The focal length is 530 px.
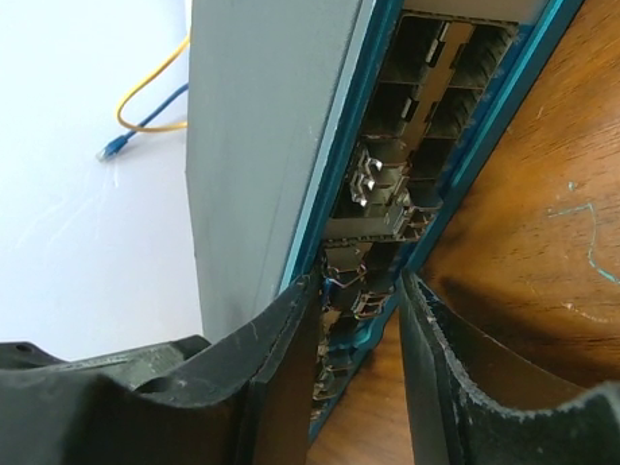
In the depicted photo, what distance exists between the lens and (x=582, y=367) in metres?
0.100

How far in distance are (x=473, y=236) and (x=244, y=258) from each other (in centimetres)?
10.7

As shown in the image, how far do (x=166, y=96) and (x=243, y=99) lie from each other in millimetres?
554

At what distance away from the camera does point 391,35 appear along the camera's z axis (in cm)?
9.1

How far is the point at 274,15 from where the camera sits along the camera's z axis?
0.150 meters

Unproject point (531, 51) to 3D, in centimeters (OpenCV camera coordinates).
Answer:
(4.4, -3.6, 10.1)

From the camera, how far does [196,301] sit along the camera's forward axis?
680 millimetres

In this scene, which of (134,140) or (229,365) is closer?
(229,365)

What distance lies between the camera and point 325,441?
271 mm

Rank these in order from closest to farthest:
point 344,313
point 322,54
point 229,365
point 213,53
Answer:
point 229,365 < point 322,54 < point 344,313 < point 213,53

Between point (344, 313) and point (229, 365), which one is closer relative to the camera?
point (229, 365)

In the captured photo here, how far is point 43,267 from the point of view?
2.090 ft

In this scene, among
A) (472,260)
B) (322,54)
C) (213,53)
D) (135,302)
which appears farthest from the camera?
(135,302)

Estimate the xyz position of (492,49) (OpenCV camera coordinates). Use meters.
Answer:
(0.037, -0.037, 0.104)

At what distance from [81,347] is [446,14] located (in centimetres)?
63.4

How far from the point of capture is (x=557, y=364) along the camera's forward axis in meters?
0.107

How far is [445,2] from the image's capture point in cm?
9.1

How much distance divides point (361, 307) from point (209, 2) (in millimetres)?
201

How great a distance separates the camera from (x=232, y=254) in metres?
0.249

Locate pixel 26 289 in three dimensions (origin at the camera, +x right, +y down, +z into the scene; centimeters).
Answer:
(-31.9, 6.4, 62.8)

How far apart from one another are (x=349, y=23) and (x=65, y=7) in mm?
726

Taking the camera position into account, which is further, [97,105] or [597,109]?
[97,105]

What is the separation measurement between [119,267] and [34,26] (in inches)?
12.60
